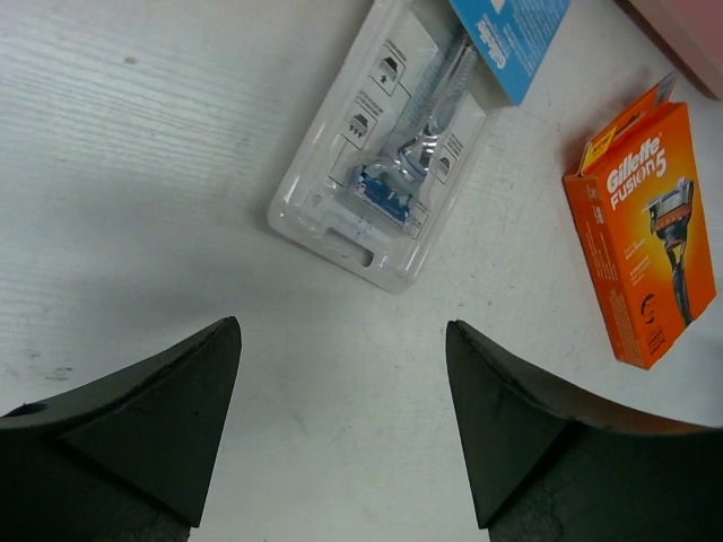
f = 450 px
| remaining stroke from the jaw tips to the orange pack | 15.3 cm |
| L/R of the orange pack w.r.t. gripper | right |
